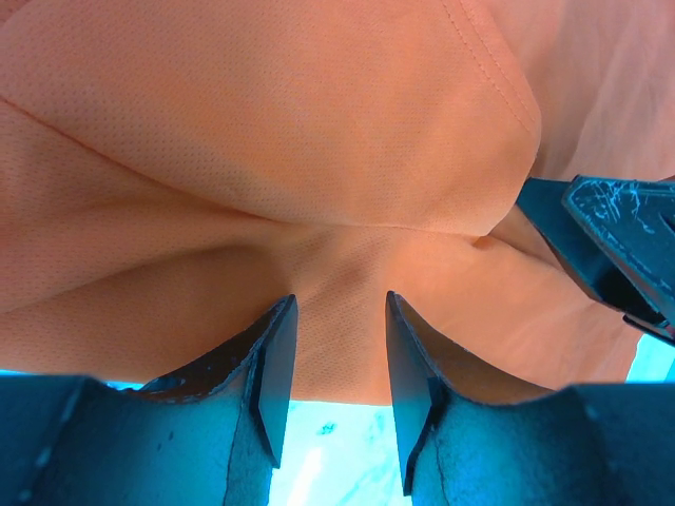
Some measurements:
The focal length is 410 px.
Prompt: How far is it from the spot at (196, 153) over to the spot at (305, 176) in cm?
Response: 3.5 cm.

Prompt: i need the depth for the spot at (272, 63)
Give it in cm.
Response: 11.8 cm.

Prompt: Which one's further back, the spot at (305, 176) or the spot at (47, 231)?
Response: The spot at (305, 176).

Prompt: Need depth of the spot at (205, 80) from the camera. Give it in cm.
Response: 10.8 cm.

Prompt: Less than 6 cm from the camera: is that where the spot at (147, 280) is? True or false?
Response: False.

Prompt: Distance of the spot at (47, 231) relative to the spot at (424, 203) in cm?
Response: 12.1 cm.

